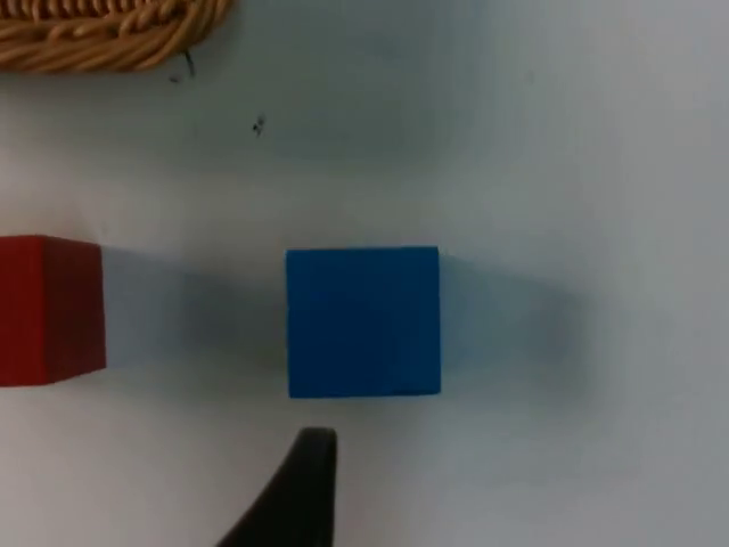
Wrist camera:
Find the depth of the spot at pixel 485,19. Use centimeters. The spot at pixel 485,19 lies at roughly 27.5 cm from the camera.
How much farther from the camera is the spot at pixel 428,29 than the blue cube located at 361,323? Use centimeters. The distance from the camera to the spot at pixel 428,29 minus the distance to the blue cube located at 361,323 comes out to 5.1 cm.
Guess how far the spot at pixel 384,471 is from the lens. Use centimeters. The spot at pixel 384,471 has a depth from the camera of 27.3 cm.
